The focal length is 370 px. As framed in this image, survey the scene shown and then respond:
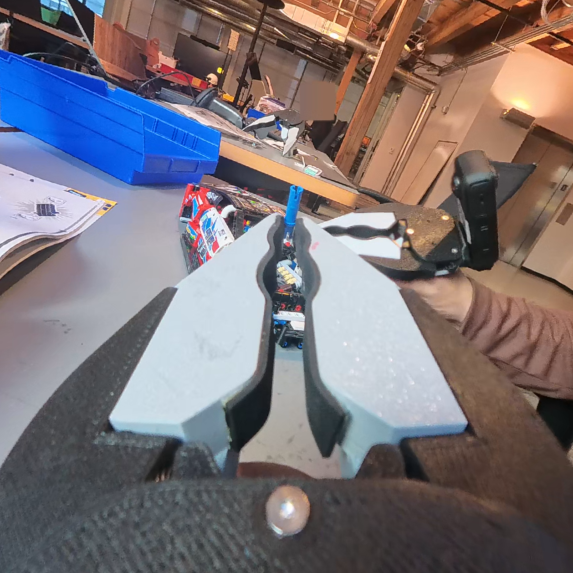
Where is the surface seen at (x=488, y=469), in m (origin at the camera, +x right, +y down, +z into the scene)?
(0.032, 0.028, 0.061)

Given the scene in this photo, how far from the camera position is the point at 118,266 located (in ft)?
1.042

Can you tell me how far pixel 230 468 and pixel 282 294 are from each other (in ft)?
0.531

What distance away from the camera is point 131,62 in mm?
1057

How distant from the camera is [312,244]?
0.113 m

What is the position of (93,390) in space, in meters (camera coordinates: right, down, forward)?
(-0.037, 0.019, 0.072)

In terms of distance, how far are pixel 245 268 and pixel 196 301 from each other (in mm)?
18

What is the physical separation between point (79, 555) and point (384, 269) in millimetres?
315

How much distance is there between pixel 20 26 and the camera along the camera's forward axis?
8.706 ft

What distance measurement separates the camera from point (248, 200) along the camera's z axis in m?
0.407

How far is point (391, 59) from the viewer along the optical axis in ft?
11.399

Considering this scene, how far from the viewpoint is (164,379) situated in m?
0.074

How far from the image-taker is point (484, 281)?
177.63 inches

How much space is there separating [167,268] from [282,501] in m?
0.317

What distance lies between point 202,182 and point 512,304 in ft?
1.825

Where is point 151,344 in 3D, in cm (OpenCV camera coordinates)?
(-2.9, 1.2, 8.1)

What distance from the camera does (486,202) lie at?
0.952 ft
